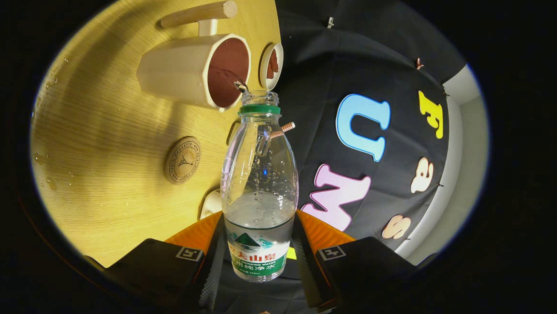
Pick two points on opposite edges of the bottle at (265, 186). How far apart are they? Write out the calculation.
Real size ≈ 5.5 cm
Endpoints: (221, 186), (298, 186)
Size in pixels = 298 - 221 = 77 px
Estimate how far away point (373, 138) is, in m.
0.610
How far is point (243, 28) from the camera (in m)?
0.277
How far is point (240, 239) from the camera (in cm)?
9.8
